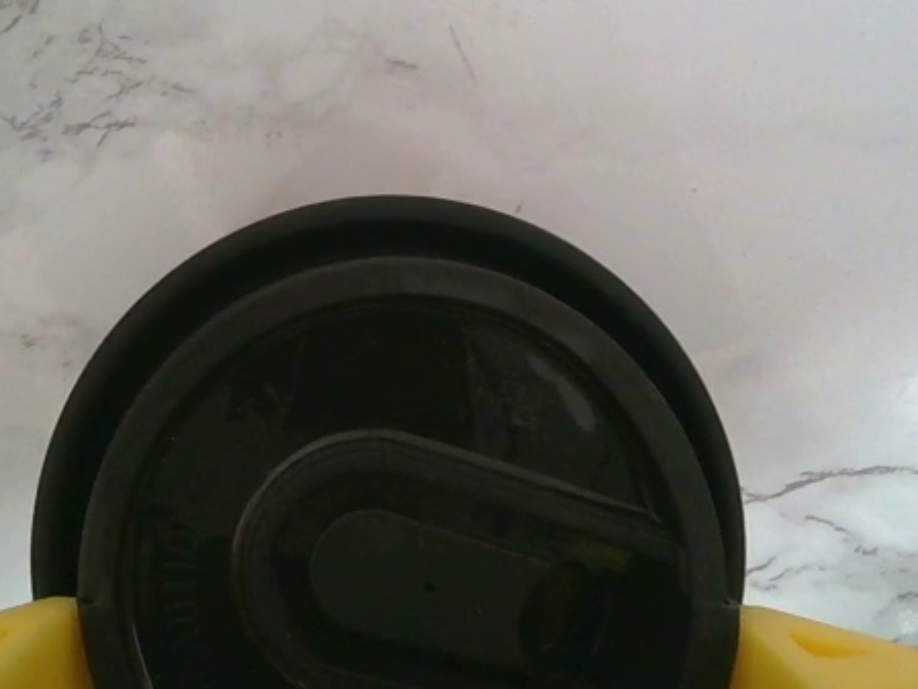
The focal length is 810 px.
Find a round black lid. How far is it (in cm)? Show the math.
Position in the image: (389, 516)
Edge pixels: (37, 508), (739, 508)
Apparent span = 739 − 37 = 702 px
Actual span ≈ 8.3 cm
Distance from the camera = focal length × actual span / apparent span = 810 × 8.3 / 702 = 9.6 cm
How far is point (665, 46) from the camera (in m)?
0.148
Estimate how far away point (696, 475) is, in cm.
9.0
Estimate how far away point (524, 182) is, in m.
0.151
